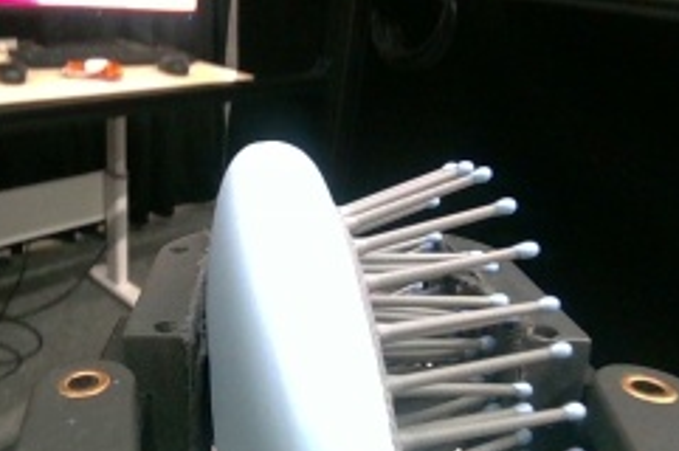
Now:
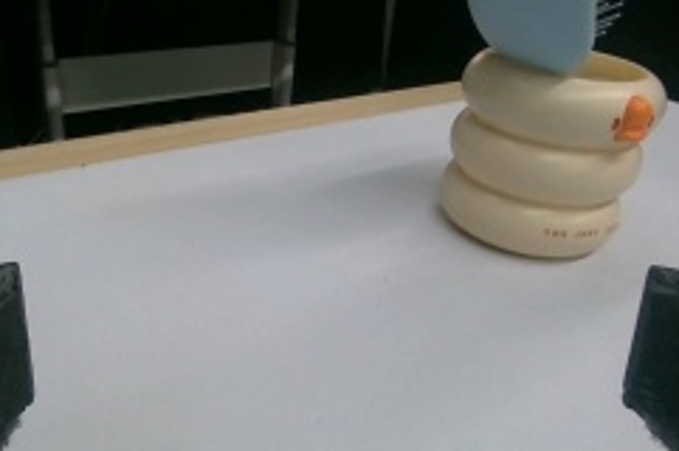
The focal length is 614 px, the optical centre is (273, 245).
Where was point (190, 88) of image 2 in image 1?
[9, 234]
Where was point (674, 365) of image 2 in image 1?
on the gripper
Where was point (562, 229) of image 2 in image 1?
out of view
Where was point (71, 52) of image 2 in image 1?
out of view
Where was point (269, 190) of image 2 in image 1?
out of view
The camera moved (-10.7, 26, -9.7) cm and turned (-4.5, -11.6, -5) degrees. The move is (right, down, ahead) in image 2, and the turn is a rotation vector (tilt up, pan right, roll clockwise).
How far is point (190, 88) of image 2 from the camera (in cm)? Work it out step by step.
Same point in image 1: (9, 234)
Lens distortion: small
Corrected for the turn = (9, 234) rotated by (4.5, 11.6, 5) degrees = (149, 171)
Shift in y = 171 − 88 = 83 px
Pixels from centre = 171 − 245 = -74 px
Depth = (focal length × move down − pixels from centre × move ahead) ÷ shift = (614 × 26 − (-74) × (-9.7)) ÷ 83 = (15964 − 717.8) ÷ 83 = 15246.2 ÷ 83 = 183.7 cm
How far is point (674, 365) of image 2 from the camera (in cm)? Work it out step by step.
Same point in image 1: it moves with the camera, so can't triangulate
Estimated depth ≈ 8.1 cm
